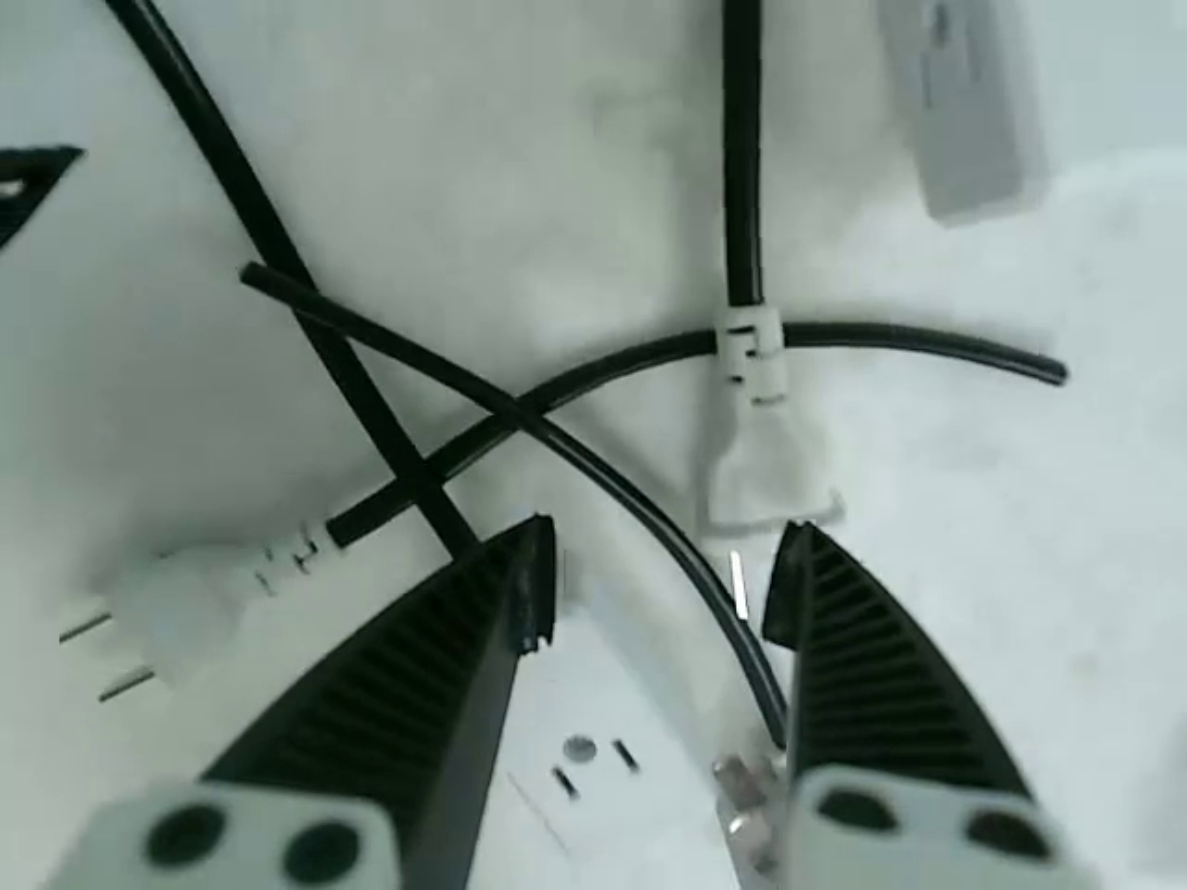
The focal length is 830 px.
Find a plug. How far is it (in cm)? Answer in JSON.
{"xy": [178, 603], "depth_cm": 14.4}
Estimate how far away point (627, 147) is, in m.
0.123
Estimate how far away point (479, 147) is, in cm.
12.3
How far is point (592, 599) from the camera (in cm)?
14.3
